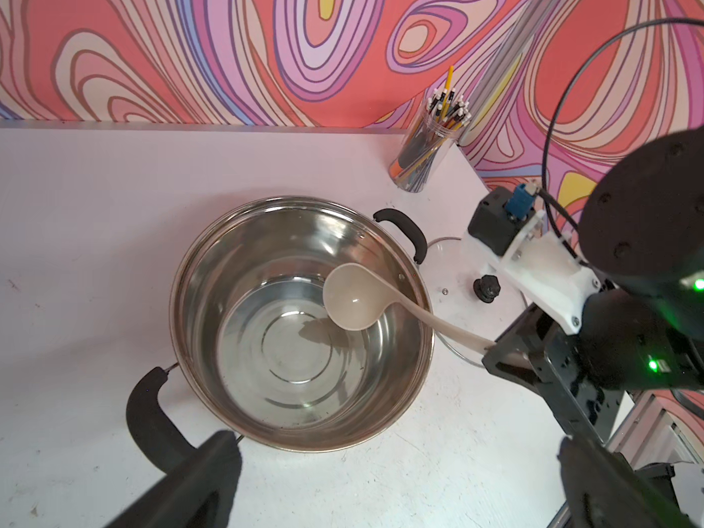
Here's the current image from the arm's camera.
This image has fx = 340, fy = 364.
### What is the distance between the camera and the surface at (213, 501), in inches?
3.6

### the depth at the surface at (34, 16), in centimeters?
42.9

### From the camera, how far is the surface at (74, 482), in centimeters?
32.4

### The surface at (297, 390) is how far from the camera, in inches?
16.4

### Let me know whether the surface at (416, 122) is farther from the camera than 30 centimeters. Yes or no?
yes

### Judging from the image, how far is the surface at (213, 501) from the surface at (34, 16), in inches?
21.9

